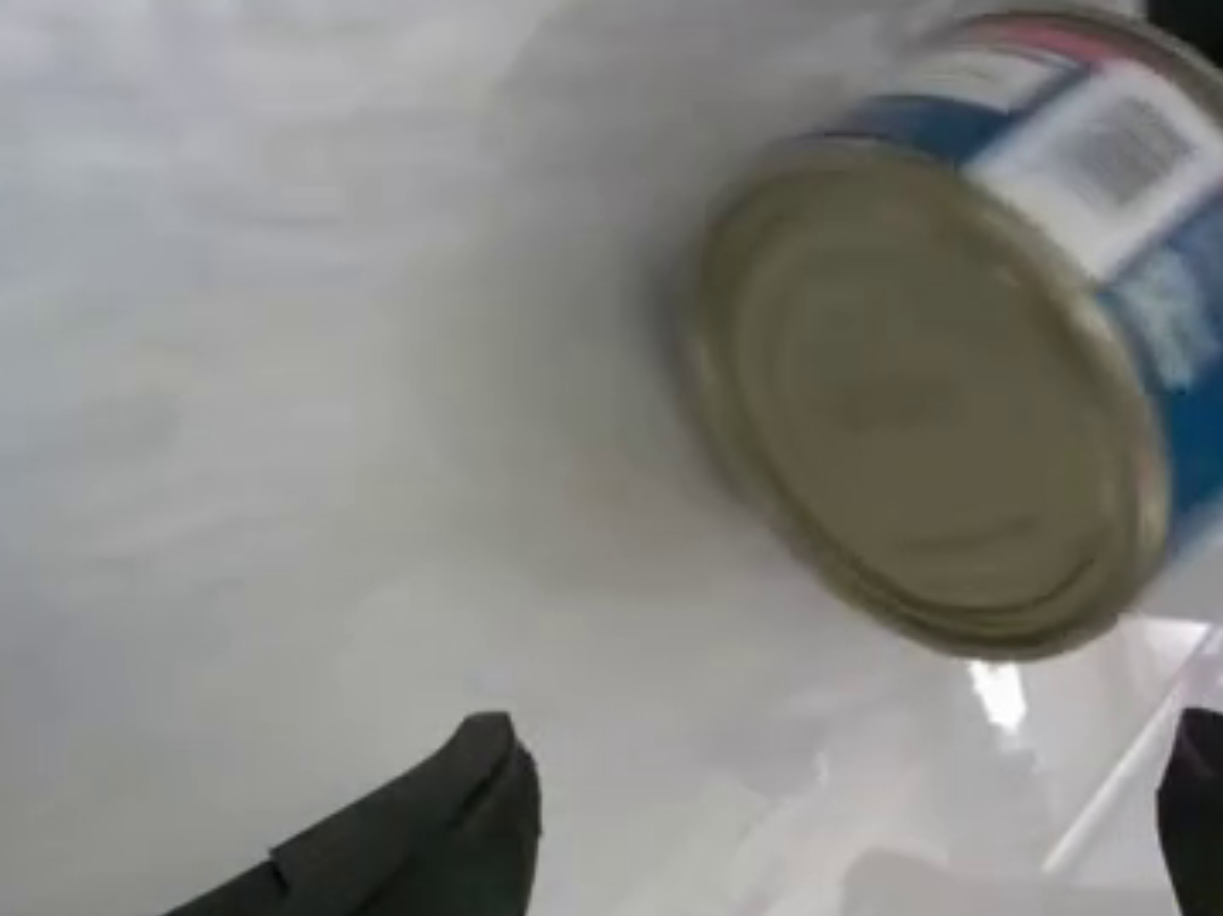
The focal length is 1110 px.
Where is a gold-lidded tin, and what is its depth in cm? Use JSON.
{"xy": [1020, 294], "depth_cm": 12.7}
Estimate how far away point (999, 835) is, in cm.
25.6
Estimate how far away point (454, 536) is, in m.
0.150
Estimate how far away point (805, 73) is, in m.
0.191
